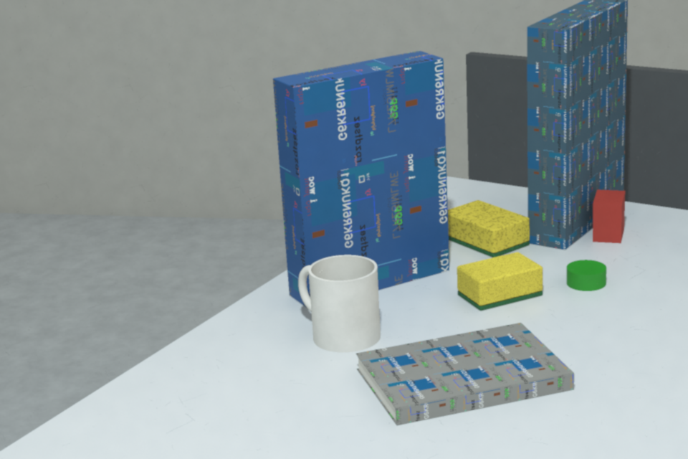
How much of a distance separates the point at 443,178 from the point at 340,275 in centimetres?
21.0

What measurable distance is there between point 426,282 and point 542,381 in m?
0.34

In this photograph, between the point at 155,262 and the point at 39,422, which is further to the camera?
the point at 155,262

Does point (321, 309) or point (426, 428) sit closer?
point (426, 428)

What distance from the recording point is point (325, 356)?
1520 millimetres

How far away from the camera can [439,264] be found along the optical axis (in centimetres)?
172.3

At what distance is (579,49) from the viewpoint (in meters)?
1.71

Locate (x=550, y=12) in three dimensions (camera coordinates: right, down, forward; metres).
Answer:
(0.614, -0.646, 3.925)

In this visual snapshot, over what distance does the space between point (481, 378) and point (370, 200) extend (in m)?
0.33

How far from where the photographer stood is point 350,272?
5.158ft

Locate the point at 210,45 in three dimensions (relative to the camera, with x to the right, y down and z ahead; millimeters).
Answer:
(-425, -584, 4187)

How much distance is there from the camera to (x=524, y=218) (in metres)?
1.79

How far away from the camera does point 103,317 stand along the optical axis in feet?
12.14

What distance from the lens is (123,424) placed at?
1.40 meters

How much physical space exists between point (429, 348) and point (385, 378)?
8.5 cm

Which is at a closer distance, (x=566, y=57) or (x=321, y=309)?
(x=321, y=309)

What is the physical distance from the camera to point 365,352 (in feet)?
4.85
